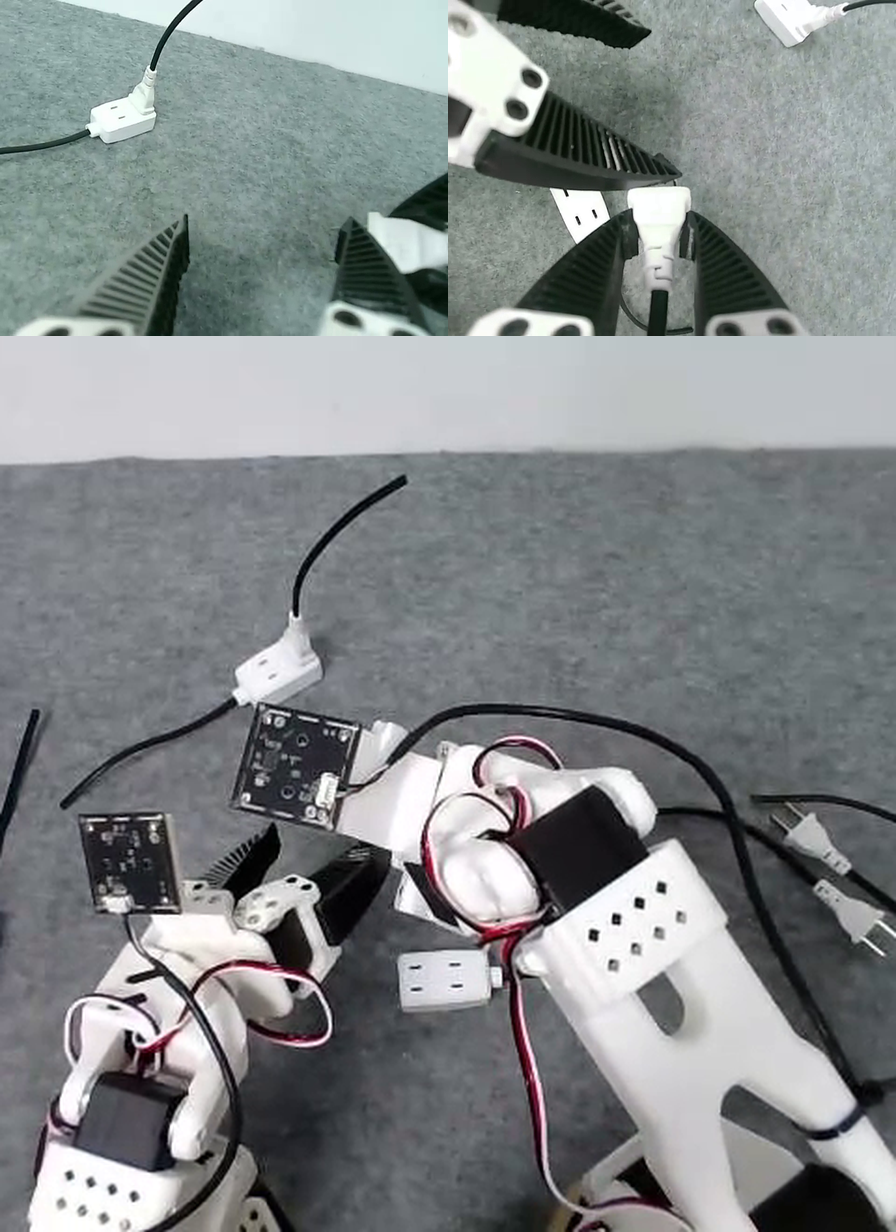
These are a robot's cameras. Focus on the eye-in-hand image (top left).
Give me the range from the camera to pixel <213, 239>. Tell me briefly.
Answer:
Maybe 239 millimeters.
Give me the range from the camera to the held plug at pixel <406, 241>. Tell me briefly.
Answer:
Maybe 111 millimeters.
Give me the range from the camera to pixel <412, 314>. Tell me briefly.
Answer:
Maybe 73 millimeters.
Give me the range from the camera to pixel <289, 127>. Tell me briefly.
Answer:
Maybe 364 millimeters.
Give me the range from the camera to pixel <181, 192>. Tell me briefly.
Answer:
Maybe 256 millimeters.
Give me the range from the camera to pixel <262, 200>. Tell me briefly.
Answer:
Maybe 281 millimeters.
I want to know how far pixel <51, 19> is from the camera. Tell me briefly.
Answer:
It's about 341 millimeters away.
